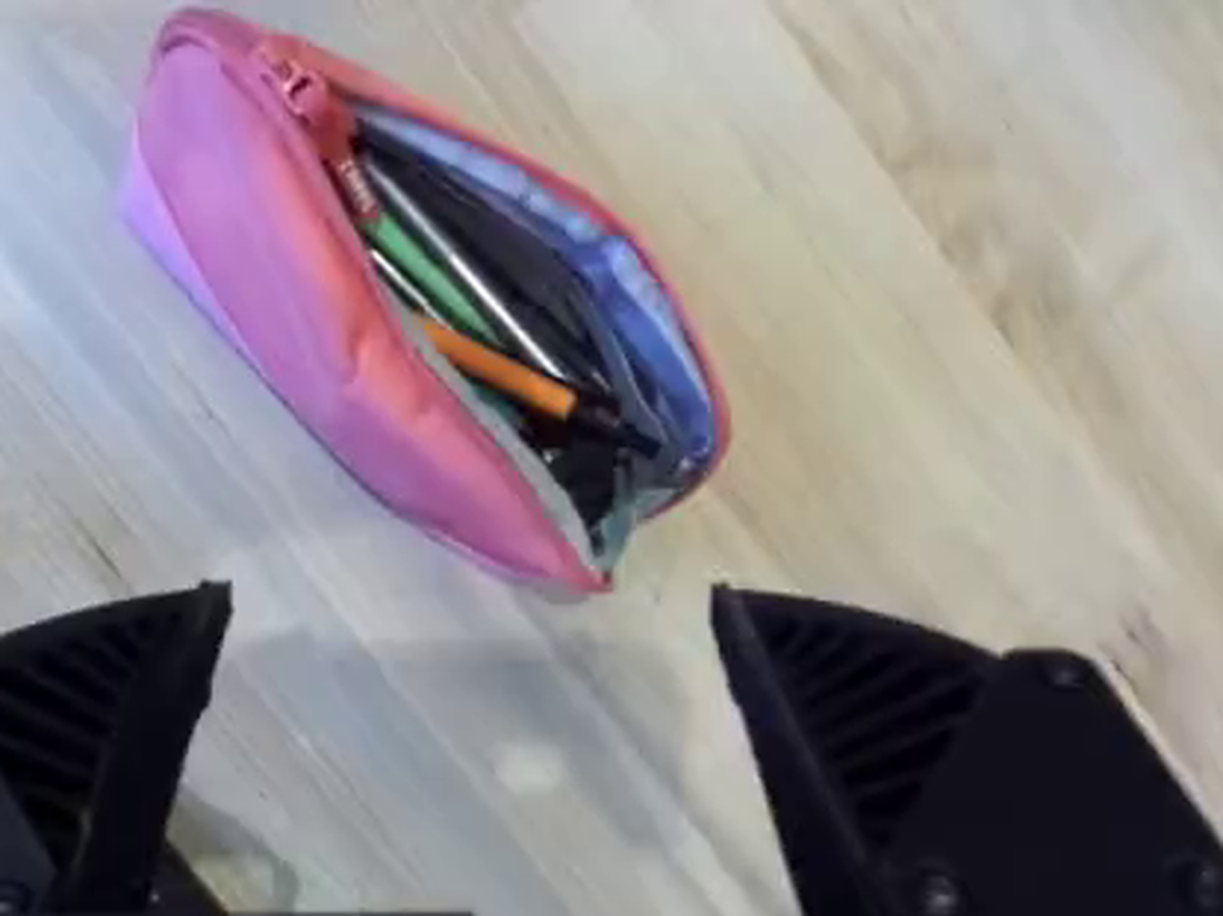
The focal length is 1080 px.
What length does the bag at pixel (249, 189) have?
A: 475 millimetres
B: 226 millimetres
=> B
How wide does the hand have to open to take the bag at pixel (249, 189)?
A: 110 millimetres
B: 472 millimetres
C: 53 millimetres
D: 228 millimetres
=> A
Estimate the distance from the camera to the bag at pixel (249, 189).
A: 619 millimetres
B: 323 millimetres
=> B
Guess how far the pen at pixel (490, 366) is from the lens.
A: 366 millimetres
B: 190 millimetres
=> A
